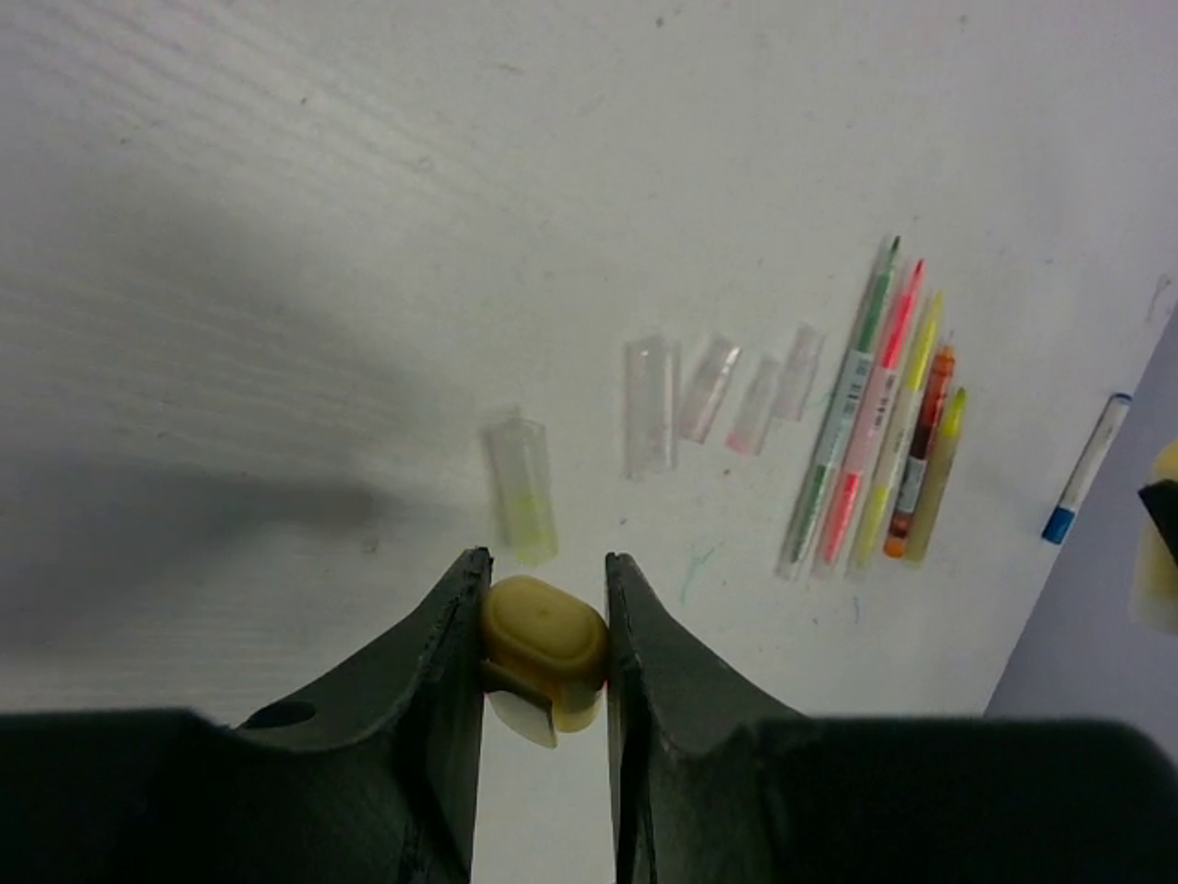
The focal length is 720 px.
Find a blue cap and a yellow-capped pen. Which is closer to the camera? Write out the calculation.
Blue cap: pixel (1061, 520), depth ≈ 62.1 cm
Yellow-capped pen: pixel (893, 450), depth ≈ 33.6 cm
Depths: 33.6 < 62.1
Closer to the camera: yellow-capped pen
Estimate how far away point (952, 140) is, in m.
0.286
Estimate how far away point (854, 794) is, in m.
0.032
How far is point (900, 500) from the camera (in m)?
0.371
